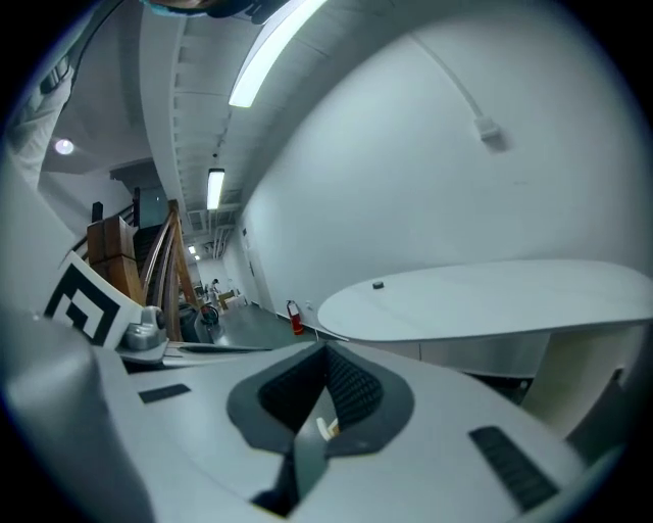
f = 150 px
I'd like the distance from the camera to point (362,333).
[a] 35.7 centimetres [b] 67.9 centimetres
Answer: a
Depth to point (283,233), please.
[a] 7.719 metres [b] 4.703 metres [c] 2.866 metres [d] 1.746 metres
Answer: d
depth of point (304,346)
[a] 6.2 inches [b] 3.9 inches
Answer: b
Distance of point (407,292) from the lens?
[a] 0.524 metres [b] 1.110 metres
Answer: a
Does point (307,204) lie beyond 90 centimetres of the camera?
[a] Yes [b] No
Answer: a
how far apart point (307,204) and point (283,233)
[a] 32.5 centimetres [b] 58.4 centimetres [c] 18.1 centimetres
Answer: b
